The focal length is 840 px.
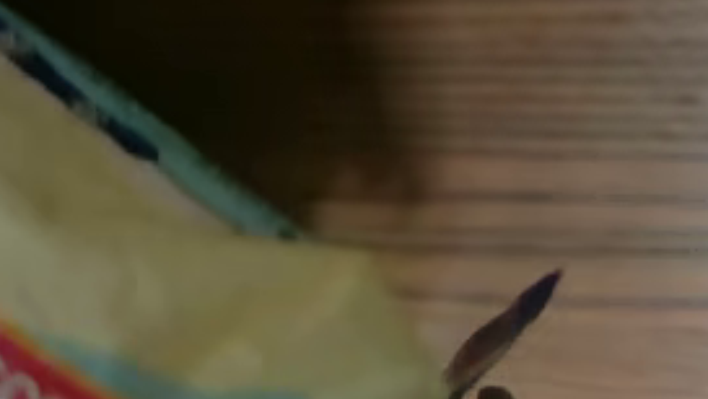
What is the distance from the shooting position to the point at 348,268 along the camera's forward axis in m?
0.090

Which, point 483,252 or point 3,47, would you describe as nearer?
point 3,47

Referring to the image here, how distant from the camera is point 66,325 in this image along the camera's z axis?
0.080 meters

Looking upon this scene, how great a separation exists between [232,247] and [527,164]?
0.113 ft

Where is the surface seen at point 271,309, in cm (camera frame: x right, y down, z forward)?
(-0.8, 1.1, 8.5)

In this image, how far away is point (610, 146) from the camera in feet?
0.295

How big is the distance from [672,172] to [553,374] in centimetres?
4.6

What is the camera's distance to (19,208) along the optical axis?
0.080 m

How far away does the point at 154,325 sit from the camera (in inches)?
3.20

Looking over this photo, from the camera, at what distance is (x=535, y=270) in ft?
0.359

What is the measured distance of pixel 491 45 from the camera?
85mm

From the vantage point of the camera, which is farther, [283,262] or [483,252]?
[483,252]

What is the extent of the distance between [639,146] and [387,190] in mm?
32

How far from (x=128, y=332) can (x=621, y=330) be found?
2.58 inches

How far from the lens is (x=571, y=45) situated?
0.082 metres

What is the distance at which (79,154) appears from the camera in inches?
3.32

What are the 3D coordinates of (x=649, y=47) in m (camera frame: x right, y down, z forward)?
(0.029, -0.015, 0.079)

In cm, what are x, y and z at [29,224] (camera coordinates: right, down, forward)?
(-2.9, 0.2, 8.0)

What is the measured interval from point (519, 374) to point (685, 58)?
0.209ft

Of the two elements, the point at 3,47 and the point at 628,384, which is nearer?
the point at 3,47
